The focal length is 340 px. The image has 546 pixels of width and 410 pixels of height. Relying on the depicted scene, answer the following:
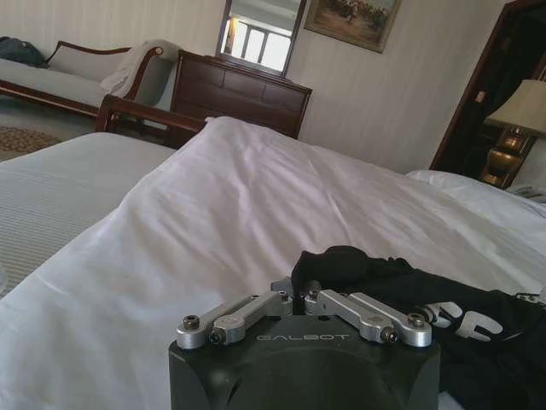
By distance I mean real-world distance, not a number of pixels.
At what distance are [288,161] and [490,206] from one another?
780 mm

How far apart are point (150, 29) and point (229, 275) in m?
3.41

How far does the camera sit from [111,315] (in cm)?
27.1

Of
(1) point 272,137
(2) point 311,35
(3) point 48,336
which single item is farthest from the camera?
(2) point 311,35

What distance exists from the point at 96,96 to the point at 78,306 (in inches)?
114.37

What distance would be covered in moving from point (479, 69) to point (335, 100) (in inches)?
54.59

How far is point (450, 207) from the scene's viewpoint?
108.2 cm

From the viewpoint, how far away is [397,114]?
345.0 cm

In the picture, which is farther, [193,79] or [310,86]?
[310,86]

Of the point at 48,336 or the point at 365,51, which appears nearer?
the point at 48,336

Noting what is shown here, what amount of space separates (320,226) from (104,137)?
115.7 centimetres

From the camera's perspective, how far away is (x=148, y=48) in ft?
8.27

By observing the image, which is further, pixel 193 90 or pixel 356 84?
pixel 356 84

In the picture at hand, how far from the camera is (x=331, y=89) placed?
334.1 cm

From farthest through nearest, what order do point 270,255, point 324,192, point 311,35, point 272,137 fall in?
1. point 311,35
2. point 272,137
3. point 324,192
4. point 270,255

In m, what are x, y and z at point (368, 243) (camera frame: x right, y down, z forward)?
(0.170, 0.061, 0.605)

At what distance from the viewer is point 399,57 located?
10.684 feet

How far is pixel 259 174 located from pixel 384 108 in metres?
2.98

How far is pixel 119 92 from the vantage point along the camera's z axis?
8.635 ft

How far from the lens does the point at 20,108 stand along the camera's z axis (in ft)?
9.65

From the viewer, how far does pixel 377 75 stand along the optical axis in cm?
331.0

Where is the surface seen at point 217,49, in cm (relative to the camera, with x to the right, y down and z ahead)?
(-52.4, -149.3, 312.5)

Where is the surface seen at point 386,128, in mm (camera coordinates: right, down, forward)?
(1178, -847, 3494)
